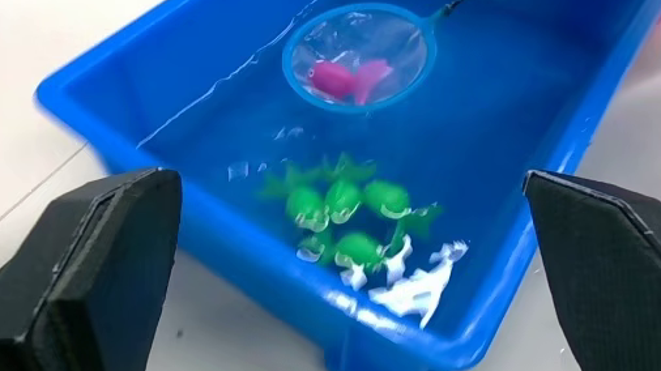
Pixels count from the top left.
distance camera the green fish near (342, 200)
(in m) 0.239 metres
The green fish near (342, 200) width in m? 0.015 metres
